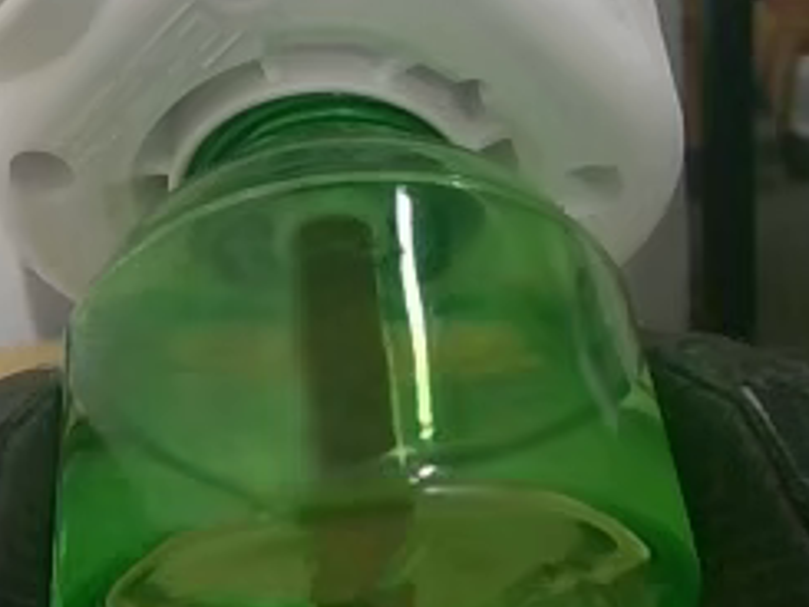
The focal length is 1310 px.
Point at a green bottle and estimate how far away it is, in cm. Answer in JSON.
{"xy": [368, 486], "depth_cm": 7.3}
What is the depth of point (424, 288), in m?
0.081
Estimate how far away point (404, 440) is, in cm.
7.4
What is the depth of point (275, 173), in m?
0.086
